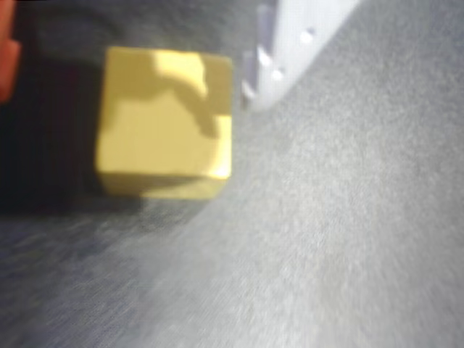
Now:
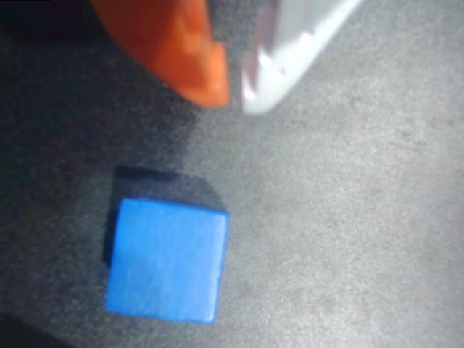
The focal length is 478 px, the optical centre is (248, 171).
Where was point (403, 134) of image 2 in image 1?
out of view
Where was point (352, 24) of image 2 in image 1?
out of view
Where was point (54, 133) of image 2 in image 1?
out of view
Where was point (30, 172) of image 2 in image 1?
out of view
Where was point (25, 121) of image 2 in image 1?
out of view
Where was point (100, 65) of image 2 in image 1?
out of view
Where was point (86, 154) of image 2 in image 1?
out of view
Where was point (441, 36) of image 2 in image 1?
out of view
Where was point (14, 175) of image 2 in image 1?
out of view
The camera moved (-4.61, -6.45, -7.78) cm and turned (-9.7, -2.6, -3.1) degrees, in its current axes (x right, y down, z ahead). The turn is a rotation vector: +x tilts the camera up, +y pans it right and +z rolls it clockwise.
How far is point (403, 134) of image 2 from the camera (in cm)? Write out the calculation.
Same point in image 1: out of view, so can't triangulate
Estimated depth ~ 17.2 cm
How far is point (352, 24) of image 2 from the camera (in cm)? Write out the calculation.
Same point in image 1: out of view, so can't triangulate
Estimated depth ~ 17.6 cm
